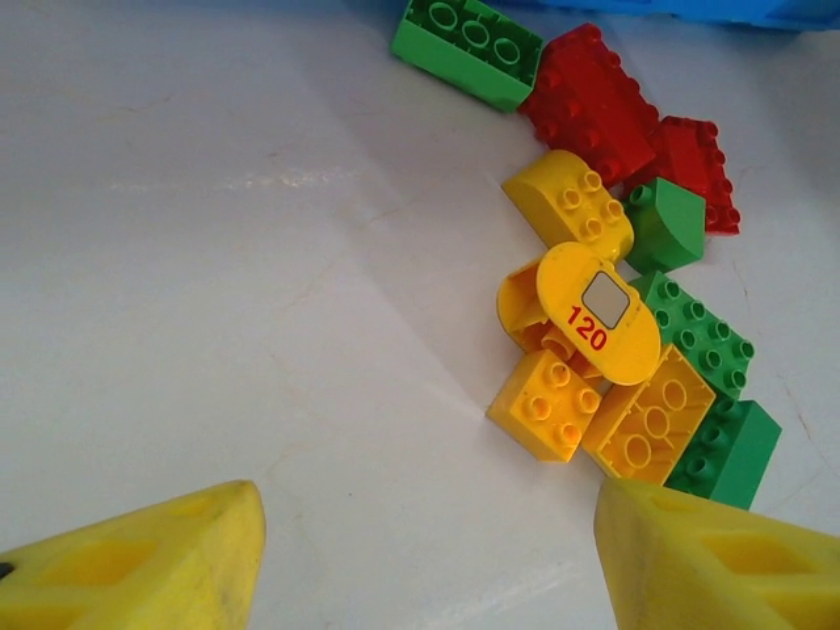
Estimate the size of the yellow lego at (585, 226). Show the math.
Physical span ≈ 5.6 cm
Endpoints: (535, 163), (613, 262)
Span in pixels = √((613 - 535)² + (262 - 163)²) = 126 px
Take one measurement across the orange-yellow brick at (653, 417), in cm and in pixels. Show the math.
Physical span ≈ 3.9 cm
Endpoints: (611, 391), (689, 440)
Span in pixels = √((689 - 611)² + (440 - 391)²) = 92 px
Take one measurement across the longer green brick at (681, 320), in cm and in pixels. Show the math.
Physical span ≈ 6.6 cm
Endpoints: (636, 280), (746, 379)
Span in pixels = √((746 - 636)² + (379 - 280)²) = 148 px
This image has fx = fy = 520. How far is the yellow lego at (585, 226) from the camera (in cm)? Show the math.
Distance from the camera = focal length × physical span / span in pixels = 520 × 5.6 / 126 = 23.1 cm
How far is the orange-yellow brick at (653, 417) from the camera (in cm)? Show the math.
Distance from the camera = focal length × physical span / span in pixels = 520 × 3.9 / 92 = 22.0 cm
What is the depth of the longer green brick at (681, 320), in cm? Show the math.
Distance from the camera = focal length × physical span / span in pixels = 520 × 6.6 / 148 = 23.2 cm
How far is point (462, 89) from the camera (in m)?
0.24
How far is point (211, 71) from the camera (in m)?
0.20
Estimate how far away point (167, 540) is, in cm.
7.0
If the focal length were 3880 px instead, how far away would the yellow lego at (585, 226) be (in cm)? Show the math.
Distance from the camera = focal length × physical span / span in pixels = 3880 × 5.6 / 126 = 172.4 cm
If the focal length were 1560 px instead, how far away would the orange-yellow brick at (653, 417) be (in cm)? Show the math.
Distance from the camera = focal length × physical span / span in pixels = 1560 × 3.9 / 92 = 66.1 cm
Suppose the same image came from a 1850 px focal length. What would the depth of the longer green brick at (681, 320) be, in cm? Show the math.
Distance from the camera = focal length × physical span / span in pixels = 1850 × 6.6 / 148 = 82.5 cm
